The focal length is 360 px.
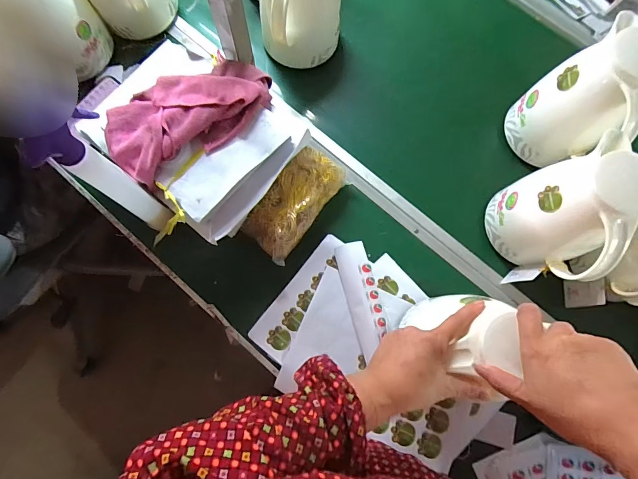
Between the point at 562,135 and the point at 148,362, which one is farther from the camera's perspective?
the point at 148,362

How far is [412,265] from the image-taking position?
2.003 ft

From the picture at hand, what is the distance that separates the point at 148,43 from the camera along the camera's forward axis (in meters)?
0.67

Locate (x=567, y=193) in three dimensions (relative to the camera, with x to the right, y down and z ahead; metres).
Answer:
(0.319, -0.059, 0.468)

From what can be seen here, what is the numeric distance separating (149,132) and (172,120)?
0.04m

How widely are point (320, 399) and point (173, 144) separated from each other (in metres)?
0.37

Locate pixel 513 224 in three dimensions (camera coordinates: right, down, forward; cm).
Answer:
(29.9, -2.4, 55.8)

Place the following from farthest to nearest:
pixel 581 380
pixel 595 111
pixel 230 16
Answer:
pixel 595 111, pixel 230 16, pixel 581 380

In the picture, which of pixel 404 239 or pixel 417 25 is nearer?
pixel 404 239

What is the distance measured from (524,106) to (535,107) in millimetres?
20

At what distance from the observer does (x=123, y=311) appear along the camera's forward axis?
102.0cm

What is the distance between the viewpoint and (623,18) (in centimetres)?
51.4

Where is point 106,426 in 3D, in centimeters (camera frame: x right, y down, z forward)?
(-63.2, 55.5, 105.7)

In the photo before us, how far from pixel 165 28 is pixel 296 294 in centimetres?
55.1

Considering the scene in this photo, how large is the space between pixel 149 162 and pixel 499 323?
468 millimetres

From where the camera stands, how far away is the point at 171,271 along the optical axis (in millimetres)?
568

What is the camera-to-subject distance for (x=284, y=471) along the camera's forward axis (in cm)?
29.4

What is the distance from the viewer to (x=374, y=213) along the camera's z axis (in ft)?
2.05

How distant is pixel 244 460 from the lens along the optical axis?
0.929 feet

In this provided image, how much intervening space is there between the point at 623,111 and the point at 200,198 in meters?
0.59

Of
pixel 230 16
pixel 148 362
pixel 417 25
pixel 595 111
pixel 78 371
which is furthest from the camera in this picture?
pixel 148 362

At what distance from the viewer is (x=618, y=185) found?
441 millimetres
